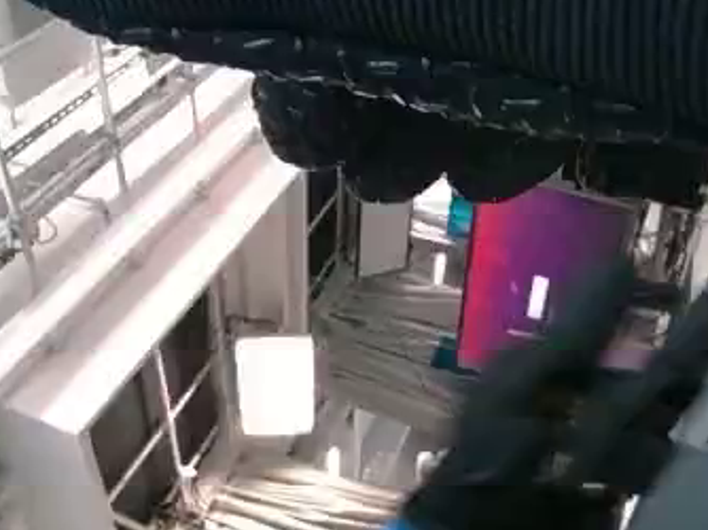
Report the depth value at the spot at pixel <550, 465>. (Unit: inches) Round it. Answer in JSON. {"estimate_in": 10}
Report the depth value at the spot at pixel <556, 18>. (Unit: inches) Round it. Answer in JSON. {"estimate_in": 5}
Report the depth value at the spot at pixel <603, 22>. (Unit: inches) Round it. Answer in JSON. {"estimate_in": 5}
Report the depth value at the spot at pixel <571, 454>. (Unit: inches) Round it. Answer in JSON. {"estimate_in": 10}
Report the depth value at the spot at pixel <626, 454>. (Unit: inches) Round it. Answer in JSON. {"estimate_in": 10}
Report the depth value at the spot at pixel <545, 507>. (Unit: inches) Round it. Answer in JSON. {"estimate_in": 10}
